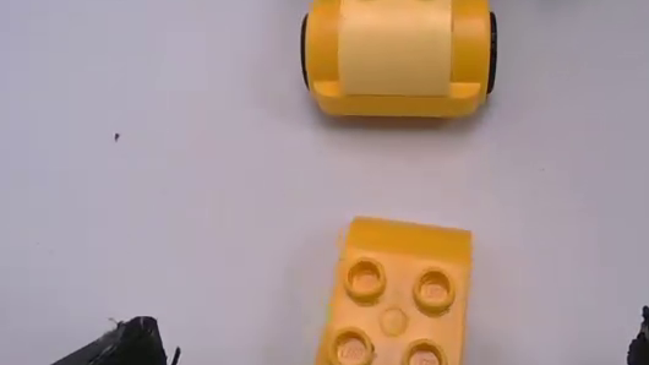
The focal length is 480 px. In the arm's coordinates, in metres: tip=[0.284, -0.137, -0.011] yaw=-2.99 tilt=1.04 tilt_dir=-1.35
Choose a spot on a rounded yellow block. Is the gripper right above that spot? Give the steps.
Rounded yellow block: pixel (394, 334)
Where the gripper would land: (397, 353)
Error right in the picture ~ 0.000 m
Error up in the picture ~ 0.004 m
Picture right, in the arm's axes = (cos(yaw), sin(yaw)) = (cos(-2.99), sin(-2.99)) = (-0.989, -0.151)
Picture up, in the arm's axes = (-sin(yaw), cos(yaw)) = (0.151, -0.989)
Move = error right * picture right + error up * picture up = 0.000 * (-0.989, -0.151) + 0.004 * (0.151, -0.989) = (0.001, -0.004) m
Goal = tip + move = (0.284, -0.137) + (0.001, -0.004) = (0.285, -0.141) m
Distance to move = sqrt(0.001**2 + (-0.004)**2) = 0.004 m
Lined up (within 0.02 m)? 0.004 < 0.02, so yes
